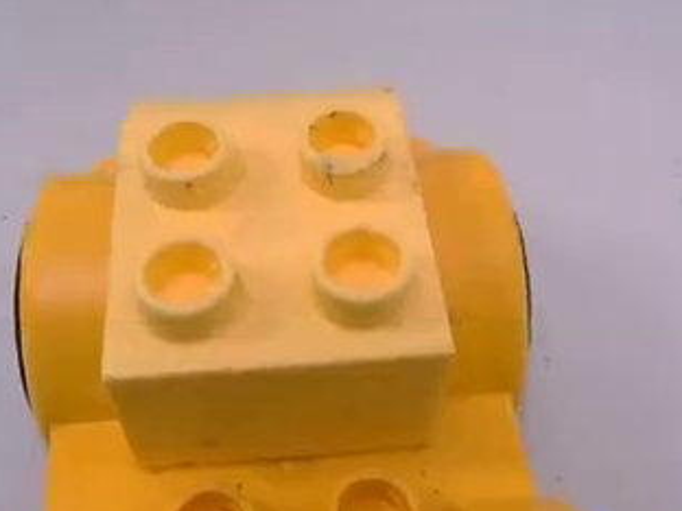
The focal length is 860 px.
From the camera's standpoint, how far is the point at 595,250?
0.130 meters

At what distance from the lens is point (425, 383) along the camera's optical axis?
3.14 inches

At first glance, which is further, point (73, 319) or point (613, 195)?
point (613, 195)

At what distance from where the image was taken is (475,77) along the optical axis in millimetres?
153

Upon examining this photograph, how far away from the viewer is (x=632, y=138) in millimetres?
145

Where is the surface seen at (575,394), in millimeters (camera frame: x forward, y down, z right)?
(115, 19, 31)

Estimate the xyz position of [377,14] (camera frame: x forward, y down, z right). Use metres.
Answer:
(0.163, -0.045, 0.007)

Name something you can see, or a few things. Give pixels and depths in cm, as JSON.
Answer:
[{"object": "yellow plastic wheeled chassis", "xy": [300, 472], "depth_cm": 8.4}]

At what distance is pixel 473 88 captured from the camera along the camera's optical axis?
0.151 m

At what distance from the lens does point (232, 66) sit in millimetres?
153

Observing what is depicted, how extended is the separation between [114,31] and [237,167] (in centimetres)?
8.5

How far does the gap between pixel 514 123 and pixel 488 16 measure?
0.028m

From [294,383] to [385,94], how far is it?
0.034m

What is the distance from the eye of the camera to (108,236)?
0.091 m

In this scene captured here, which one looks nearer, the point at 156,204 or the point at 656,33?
the point at 156,204

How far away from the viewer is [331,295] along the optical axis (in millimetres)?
76

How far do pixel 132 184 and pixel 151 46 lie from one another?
78 mm
